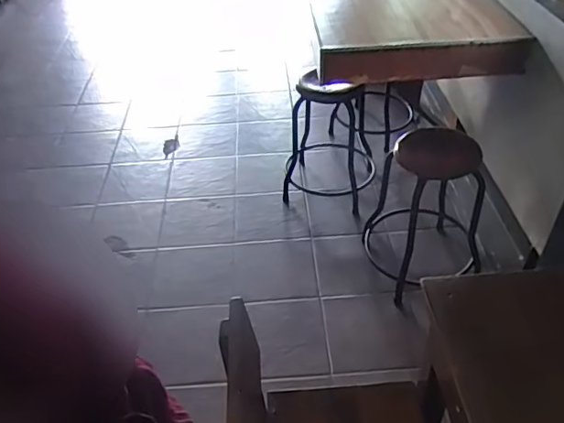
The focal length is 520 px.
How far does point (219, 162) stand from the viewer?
234.6 cm

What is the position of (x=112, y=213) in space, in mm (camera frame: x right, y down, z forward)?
(-701, 9, 2137)

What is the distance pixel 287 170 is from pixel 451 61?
0.88 m

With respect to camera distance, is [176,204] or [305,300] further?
[176,204]

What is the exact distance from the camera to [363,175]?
86.47 inches

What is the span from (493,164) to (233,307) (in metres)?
1.11

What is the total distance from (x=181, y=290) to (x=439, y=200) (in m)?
0.98

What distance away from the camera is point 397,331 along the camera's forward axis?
158.4 centimetres

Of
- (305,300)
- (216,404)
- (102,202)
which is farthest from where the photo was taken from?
(102,202)

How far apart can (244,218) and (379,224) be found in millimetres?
529

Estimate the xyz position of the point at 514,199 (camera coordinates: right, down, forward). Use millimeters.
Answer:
(722, -38, 1614)

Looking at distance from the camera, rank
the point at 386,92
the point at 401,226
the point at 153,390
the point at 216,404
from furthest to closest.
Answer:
1. the point at 386,92
2. the point at 401,226
3. the point at 216,404
4. the point at 153,390

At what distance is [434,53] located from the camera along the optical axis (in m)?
1.43

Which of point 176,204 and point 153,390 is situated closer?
point 153,390

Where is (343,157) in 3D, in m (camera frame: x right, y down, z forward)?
(0.269, -0.234, 2.262)

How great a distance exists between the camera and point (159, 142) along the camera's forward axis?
8.607ft

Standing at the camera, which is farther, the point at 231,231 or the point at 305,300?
the point at 231,231

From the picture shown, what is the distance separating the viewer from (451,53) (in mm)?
1442

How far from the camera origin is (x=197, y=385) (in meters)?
1.54

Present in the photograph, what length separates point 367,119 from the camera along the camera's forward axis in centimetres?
260.9

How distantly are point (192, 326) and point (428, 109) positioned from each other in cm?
134.0

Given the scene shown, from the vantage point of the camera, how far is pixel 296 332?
1.66 meters

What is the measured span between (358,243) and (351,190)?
9.02 inches
